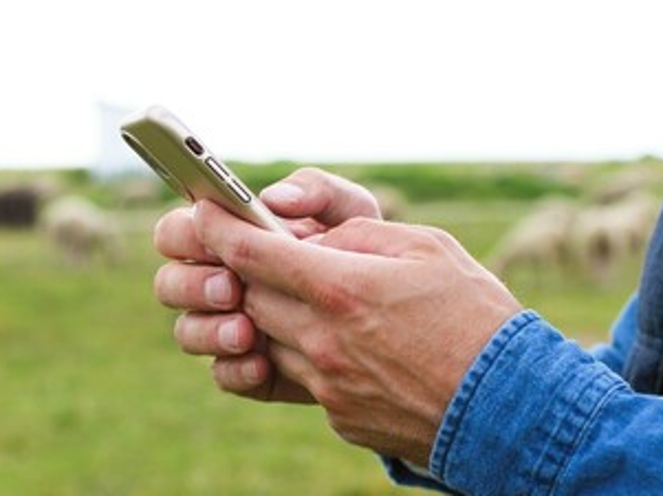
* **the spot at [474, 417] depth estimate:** 87.1 cm
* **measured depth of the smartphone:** 94.0 cm
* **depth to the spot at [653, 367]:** 109.1 cm
